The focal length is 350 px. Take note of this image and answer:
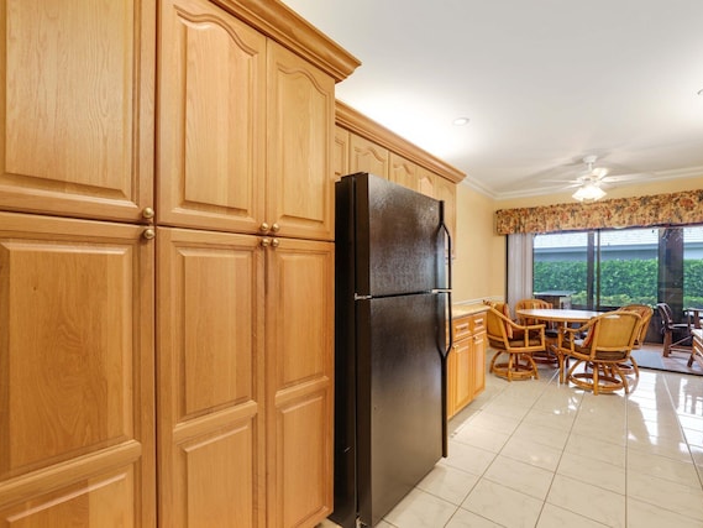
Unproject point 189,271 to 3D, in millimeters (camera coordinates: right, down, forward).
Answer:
(-533, 24, 1127)

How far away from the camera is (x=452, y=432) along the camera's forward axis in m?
2.85

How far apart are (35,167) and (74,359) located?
0.50 meters

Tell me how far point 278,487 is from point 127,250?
3.63ft

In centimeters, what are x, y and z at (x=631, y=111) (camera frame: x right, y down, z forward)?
(228, -124, 298)

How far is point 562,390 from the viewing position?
391cm

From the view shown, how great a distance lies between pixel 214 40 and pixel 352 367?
1465 millimetres

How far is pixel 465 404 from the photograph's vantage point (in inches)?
124

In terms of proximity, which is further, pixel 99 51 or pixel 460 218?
pixel 460 218

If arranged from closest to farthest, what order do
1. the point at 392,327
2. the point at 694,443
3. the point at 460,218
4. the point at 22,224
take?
the point at 22,224 → the point at 392,327 → the point at 694,443 → the point at 460,218

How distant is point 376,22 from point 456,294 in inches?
148

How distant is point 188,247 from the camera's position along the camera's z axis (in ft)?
3.70

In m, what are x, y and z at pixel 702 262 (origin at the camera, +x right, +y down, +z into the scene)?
(4.66, -0.02, 4.92)

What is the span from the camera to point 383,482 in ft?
5.83

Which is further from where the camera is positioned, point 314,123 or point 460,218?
point 460,218

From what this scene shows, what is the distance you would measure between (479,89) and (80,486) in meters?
3.02

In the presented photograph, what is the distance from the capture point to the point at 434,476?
2241mm

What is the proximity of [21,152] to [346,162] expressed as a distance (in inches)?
67.2

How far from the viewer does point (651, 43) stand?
209cm

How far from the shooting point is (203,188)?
1160 millimetres

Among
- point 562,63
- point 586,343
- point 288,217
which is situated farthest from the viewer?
point 586,343

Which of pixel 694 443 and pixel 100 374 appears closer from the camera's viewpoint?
pixel 100 374

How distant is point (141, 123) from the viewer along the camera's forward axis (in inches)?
39.6
